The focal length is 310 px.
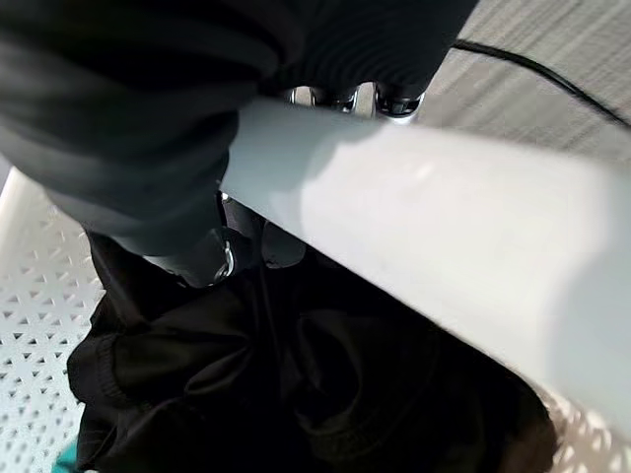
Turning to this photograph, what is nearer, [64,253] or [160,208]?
[160,208]

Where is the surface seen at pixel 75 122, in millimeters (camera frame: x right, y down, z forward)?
(-31, -18, 42)

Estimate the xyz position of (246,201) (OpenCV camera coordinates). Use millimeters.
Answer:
(-15, -14, 86)

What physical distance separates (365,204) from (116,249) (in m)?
0.094

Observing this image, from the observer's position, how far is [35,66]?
3.8cm

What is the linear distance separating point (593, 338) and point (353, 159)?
5.0 centimetres

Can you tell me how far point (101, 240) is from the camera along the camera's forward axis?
0.109m

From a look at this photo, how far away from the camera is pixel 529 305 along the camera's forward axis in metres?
0.052

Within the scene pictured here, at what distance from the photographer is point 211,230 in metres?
0.080

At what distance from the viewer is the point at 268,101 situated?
0.073 metres

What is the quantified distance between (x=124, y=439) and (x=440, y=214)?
4.56 inches

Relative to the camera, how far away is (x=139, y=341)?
11.9 centimetres

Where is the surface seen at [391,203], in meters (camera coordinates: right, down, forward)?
(0.018, -0.010, 0.061)

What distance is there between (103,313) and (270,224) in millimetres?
97

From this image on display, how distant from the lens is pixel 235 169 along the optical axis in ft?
0.265

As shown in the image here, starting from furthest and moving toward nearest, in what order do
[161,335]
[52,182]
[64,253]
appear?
[64,253]
[161,335]
[52,182]

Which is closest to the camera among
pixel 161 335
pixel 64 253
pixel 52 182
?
pixel 52 182

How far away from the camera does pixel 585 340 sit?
48 mm

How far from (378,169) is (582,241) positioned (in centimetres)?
3.4

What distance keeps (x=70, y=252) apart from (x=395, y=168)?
18.4cm

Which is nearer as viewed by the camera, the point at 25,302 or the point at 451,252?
the point at 451,252

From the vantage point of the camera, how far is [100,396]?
12.0 centimetres
